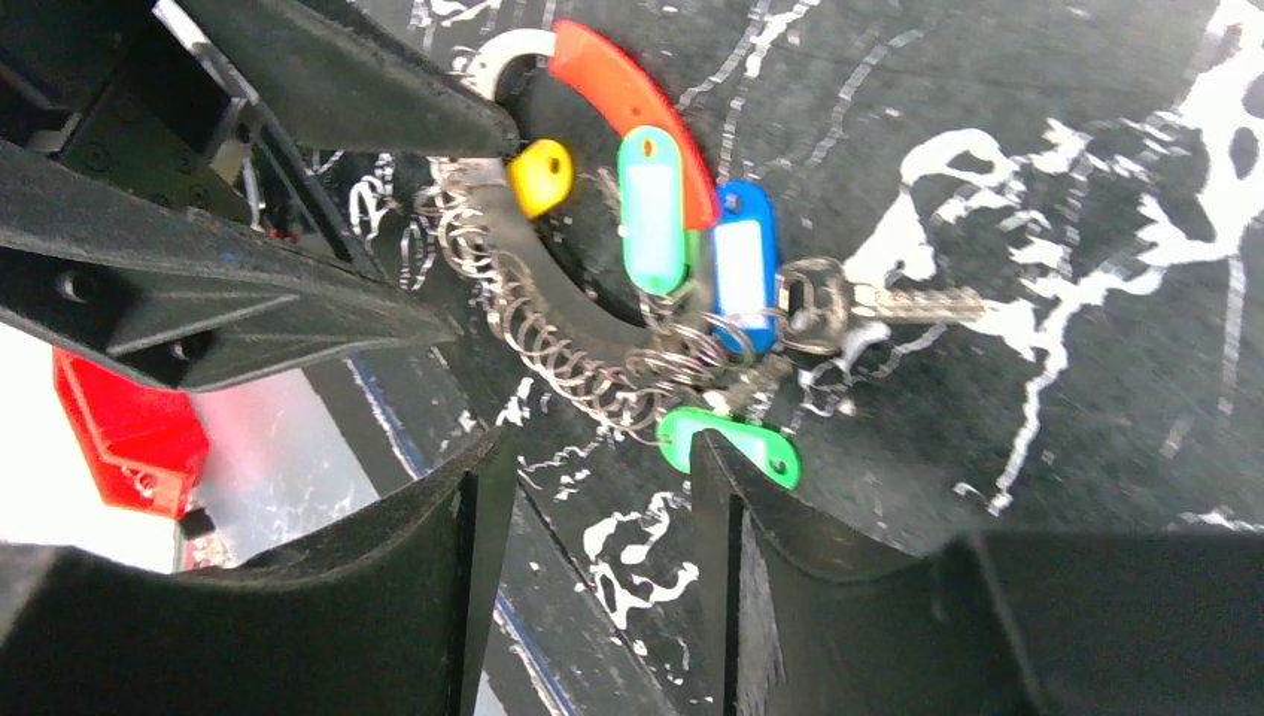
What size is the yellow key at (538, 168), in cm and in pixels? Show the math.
Actual size ≈ 2.3 cm
Opposite edges: (528, 147), (557, 204)
Size in the image = √((557 - 528)² + (204 - 147)²) = 64 px
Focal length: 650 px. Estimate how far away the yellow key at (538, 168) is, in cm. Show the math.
Distance from the camera = focal length × actual size / size in the image = 650 × 2.3 / 64 = 23.4 cm
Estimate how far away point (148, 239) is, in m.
0.126
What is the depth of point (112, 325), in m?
0.150
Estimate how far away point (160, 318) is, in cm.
15.2
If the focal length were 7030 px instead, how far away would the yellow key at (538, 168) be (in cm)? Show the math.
Distance from the camera = focal length × actual size / size in the image = 7030 × 2.3 / 64 = 252.6 cm
